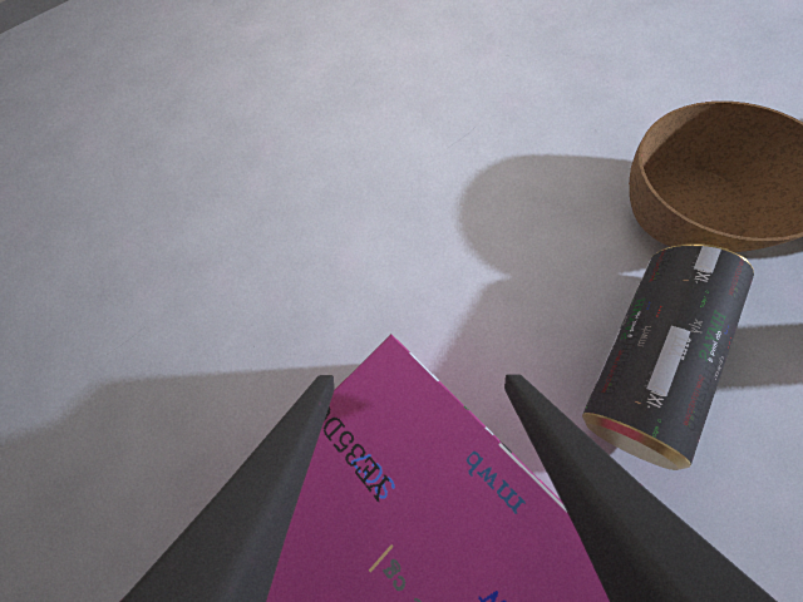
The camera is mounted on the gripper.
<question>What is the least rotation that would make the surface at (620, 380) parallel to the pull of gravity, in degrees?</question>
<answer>34</answer>
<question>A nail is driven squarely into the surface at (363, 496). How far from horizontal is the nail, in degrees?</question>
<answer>90</answer>
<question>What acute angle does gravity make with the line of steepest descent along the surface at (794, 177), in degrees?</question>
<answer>20</answer>
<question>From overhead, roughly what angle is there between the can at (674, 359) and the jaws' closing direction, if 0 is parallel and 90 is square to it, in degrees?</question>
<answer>58</answer>
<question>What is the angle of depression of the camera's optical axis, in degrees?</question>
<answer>68</answer>
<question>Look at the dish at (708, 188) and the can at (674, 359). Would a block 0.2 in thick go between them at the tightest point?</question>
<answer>Yes</answer>
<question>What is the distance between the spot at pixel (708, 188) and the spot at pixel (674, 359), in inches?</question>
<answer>7.2</answer>
